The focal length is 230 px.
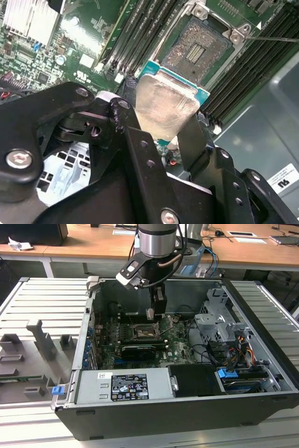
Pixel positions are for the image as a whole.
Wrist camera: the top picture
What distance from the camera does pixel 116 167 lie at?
0.089 m

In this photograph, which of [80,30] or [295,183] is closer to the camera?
[295,183]

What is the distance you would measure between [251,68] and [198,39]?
0.070 meters

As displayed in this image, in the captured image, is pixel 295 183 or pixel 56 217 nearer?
pixel 56 217

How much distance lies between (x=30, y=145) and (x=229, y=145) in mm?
248

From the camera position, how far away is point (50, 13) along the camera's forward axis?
0.218 m

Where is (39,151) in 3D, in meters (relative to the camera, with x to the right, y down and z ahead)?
(-0.032, 0.011, 0.066)

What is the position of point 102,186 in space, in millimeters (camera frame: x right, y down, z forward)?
(-14, 23, 69)

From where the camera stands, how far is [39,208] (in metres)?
0.059

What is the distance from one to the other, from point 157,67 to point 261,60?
0.162 m

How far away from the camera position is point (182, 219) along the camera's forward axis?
2.50 inches

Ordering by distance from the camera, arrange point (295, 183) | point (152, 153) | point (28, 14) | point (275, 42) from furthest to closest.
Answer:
point (275, 42) > point (28, 14) > point (295, 183) > point (152, 153)

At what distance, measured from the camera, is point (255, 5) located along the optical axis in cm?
21.6

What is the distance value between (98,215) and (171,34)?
0.207 meters

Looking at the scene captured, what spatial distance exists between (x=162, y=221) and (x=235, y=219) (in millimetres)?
29

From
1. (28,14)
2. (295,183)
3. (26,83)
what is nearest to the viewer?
(295,183)

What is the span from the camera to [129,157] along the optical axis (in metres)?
0.078

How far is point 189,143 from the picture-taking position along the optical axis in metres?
0.141

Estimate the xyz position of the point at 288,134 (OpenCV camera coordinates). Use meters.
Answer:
(0.127, 0.021, 0.209)

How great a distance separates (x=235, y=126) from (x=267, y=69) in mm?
73

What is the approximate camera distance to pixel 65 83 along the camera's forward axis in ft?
0.337

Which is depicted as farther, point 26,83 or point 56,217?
point 26,83

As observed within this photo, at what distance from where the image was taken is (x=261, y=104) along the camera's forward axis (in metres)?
0.259
